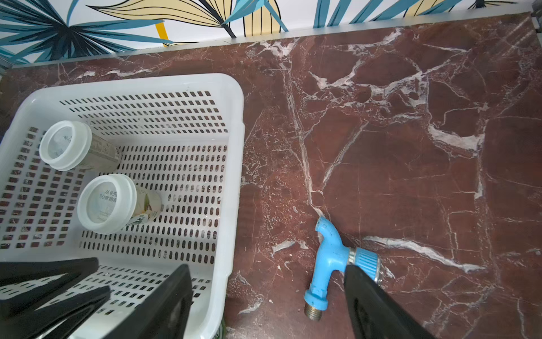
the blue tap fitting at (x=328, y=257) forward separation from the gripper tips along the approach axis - 9.9 centimetres.
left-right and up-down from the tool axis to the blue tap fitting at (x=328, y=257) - 7.4 centimetres to the right; 10.8 centimetres down.
